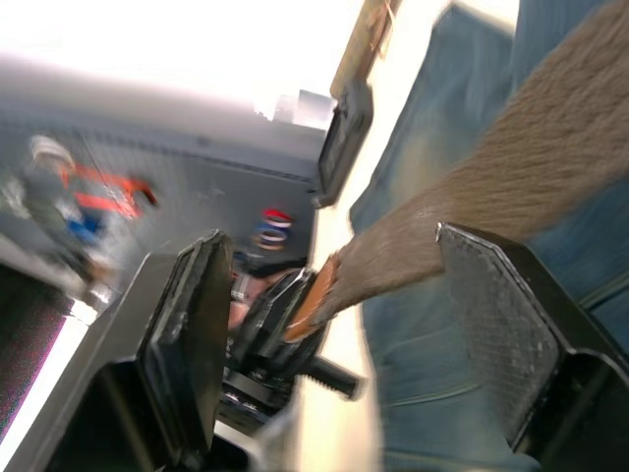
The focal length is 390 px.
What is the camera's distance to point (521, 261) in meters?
0.07

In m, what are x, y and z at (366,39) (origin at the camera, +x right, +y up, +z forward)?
(0.078, 0.280, 0.558)

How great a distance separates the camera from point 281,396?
0.600 feet

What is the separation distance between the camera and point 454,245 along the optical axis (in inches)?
3.51

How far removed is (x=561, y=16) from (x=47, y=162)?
1177 millimetres

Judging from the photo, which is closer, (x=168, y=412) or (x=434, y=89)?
(x=168, y=412)

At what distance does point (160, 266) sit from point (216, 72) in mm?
840

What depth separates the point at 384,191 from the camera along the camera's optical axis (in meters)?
0.43

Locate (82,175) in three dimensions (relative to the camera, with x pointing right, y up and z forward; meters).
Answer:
(-0.638, 0.155, 1.054)

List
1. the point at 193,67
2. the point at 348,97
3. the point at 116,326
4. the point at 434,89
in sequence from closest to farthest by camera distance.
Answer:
the point at 116,326, the point at 434,89, the point at 348,97, the point at 193,67

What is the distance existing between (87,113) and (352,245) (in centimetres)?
96.8

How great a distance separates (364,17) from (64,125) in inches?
30.72

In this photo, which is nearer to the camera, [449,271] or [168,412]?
[168,412]

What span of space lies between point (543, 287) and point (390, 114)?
43.7cm

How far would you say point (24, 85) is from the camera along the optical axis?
85.6 cm

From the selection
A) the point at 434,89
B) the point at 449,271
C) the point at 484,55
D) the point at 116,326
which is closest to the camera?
the point at 116,326

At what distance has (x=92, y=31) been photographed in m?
0.76

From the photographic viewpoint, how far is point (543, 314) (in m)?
0.06

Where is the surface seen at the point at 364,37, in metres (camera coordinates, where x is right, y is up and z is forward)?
(0.075, 0.283, 0.558)

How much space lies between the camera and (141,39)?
764 mm

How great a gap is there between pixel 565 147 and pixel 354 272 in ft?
0.25

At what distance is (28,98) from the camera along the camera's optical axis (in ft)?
2.89
